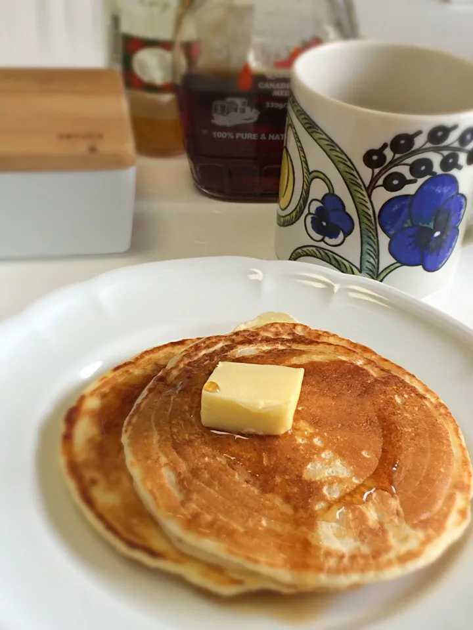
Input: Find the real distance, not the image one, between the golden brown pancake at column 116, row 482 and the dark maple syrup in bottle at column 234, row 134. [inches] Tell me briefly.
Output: Approximately 8.2 in.
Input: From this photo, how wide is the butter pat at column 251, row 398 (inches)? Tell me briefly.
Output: About 1.3 in across.
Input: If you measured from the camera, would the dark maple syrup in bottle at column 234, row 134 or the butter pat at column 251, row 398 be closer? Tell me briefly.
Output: I'd say the butter pat.
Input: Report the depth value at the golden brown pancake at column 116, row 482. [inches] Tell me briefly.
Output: 13.5 in from the camera.
